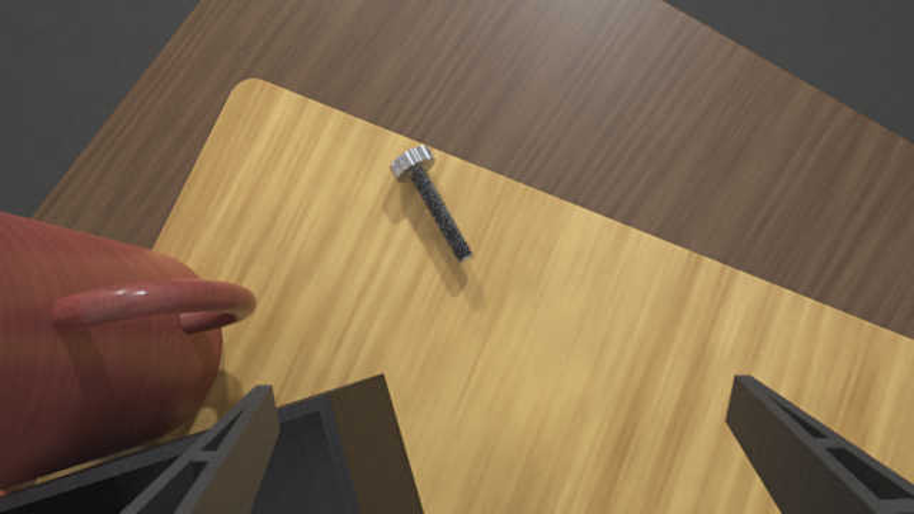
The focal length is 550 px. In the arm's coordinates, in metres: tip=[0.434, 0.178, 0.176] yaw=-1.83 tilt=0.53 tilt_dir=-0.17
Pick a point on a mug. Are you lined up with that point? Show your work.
Mug: pixel (104, 367)
Where the gripper would land: (494, 371)
Gap right in the picture ≈ -0.118 m
Gap up in the picture ≈ 0.008 m
Picture right, in the arm's axes = (cos(yaw), sin(yaw)) = (cos(-1.83), sin(-1.83)) = (-0.256, -0.967)
Picture up, in the arm's axes = (-sin(yaw), cos(yaw)) = (0.967, -0.256)
Move = gap right × picture right + gap up × picture up = -0.118 × (-0.256, -0.967) + 0.008 × (0.967, -0.256) = (0.038, 0.112) m
New position = tip + move = (0.434, 0.178) + (0.038, 0.112) = (0.472, 0.290) m
Length of the move = √(0.038² + 0.112²) = 0.118 m
Lined up (within 0.02 m)? 0.118 ≥ 0.02, so no
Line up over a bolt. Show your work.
Bolt: pixel (416, 172)
Where the gripper would land: (494, 371)
Gap right in the picture ≈ -0.032 m
Gap up in the picture ≈ 0.084 m
Picture right, in the arm's axes = (cos(yaw), sin(yaw)) = (cos(-1.83), sin(-1.83)) = (-0.256, -0.967)
Picture up, in the arm's axes = (-sin(yaw), cos(yaw)) = (0.967, -0.256)
Move = gap right × picture right + gap up × picture up = -0.032 × (-0.256, -0.967) + 0.084 × (0.967, -0.256) = (0.089, 0.009) m
New position = tip + move = (0.434, 0.178) + (0.089, 0.009) = (0.523, 0.187) m
Length of the move = √(0.089² + 0.009²) = 0.089 m
Lined up to begin with (within 0.02 m)? 0.089 ≥ 0.02, so no
